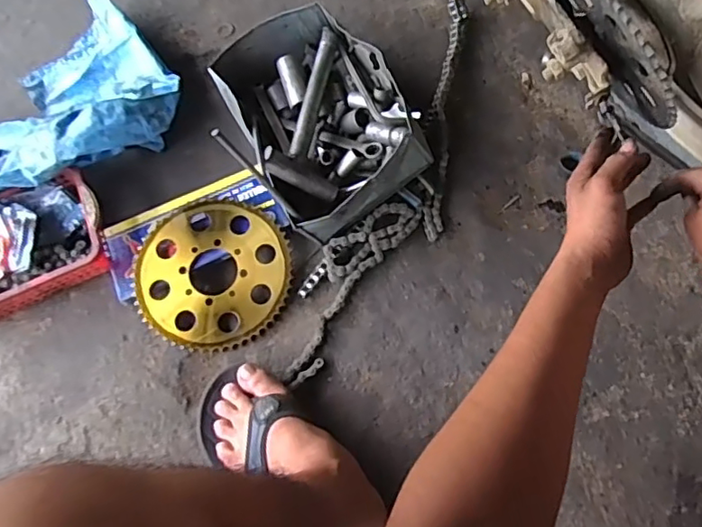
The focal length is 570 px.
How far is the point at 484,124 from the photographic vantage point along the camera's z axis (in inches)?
33.88

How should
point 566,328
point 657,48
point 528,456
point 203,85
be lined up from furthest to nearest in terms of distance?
point 203,85 → point 657,48 → point 566,328 → point 528,456

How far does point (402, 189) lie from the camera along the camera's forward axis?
2.668 feet

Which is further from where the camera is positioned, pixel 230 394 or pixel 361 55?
pixel 361 55

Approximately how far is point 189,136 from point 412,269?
436 mm

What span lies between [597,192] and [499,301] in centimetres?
31.7

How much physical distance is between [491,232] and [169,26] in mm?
665

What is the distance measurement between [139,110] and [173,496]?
700 mm

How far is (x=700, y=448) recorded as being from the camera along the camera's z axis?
657 millimetres

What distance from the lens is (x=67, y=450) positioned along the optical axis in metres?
0.807

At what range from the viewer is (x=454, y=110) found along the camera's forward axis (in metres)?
0.867

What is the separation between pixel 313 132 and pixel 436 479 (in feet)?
1.926

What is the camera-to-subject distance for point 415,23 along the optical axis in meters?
0.956

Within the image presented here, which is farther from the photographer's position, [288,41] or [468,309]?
[288,41]

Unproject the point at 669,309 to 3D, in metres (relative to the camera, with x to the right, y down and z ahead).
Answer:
(0.431, 0.063, 0.716)

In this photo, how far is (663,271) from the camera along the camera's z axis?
2.405 ft

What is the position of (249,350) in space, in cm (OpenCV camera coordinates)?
(-12.5, 11.1, 81.5)

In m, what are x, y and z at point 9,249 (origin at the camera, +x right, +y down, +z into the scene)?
(-0.440, -0.026, 0.863)

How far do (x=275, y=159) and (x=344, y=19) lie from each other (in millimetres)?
367

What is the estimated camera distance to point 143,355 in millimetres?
833

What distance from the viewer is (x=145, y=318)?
83.3 cm

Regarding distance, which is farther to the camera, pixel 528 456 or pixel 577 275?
pixel 577 275

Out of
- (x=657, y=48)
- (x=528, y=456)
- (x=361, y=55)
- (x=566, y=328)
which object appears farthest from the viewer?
(x=361, y=55)
